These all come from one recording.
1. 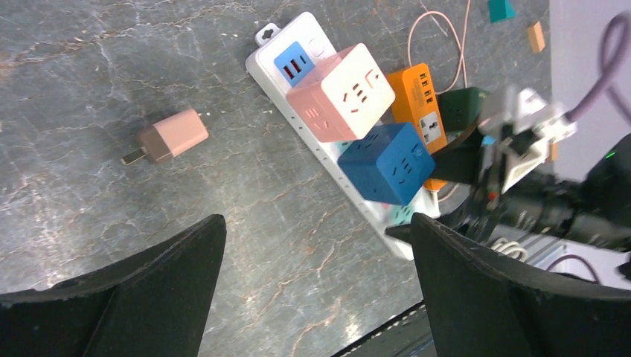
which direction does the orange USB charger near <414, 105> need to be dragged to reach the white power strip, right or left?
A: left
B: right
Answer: A: left
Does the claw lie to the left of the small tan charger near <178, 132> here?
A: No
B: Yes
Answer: A: No
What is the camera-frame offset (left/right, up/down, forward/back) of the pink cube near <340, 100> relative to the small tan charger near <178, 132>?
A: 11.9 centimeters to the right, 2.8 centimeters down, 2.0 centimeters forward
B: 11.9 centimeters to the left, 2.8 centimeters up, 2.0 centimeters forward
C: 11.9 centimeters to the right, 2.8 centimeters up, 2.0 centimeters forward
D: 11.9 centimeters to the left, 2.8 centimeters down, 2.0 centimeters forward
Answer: C: 11.9 centimeters to the right, 2.8 centimeters up, 2.0 centimeters forward
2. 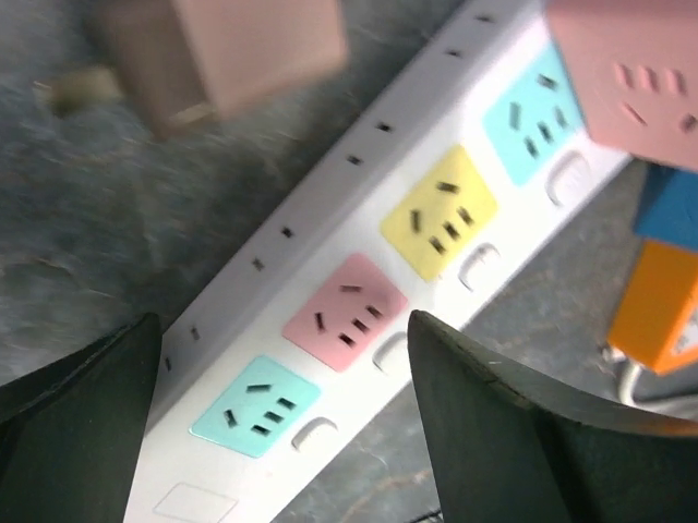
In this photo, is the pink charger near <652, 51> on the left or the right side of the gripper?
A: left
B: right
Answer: B: right
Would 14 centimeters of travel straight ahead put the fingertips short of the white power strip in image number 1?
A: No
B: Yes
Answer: B: Yes
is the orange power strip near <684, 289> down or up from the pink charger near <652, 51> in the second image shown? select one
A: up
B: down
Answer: B: down
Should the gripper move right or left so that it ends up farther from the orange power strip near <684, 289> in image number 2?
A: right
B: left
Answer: B: left
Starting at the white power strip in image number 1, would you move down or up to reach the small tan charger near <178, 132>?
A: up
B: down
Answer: B: down
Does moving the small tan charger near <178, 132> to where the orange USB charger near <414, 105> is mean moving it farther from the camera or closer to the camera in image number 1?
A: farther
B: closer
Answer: A: farther
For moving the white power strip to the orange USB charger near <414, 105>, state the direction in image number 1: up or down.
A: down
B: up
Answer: A: down
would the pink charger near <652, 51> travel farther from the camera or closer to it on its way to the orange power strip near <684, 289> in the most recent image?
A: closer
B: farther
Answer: B: farther
